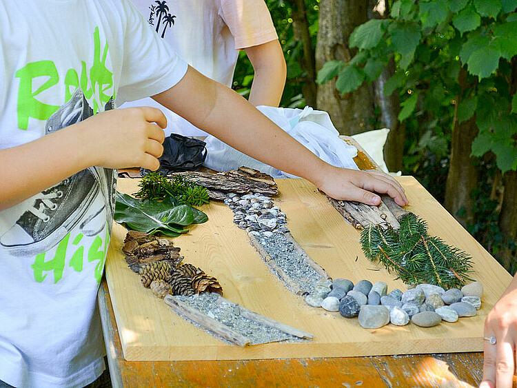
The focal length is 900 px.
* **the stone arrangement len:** 1 ft
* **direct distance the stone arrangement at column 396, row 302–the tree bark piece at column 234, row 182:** 2 ft
